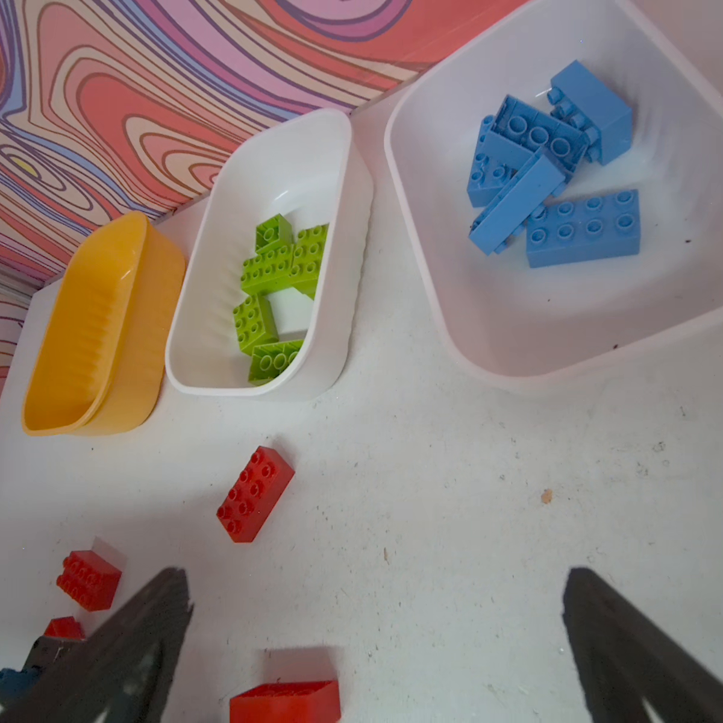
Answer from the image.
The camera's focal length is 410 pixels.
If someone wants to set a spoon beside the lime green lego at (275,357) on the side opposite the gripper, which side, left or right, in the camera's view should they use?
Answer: Left.
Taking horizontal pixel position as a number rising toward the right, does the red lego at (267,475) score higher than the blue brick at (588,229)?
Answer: No.
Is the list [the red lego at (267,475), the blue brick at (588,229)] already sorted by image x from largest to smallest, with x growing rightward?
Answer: No.
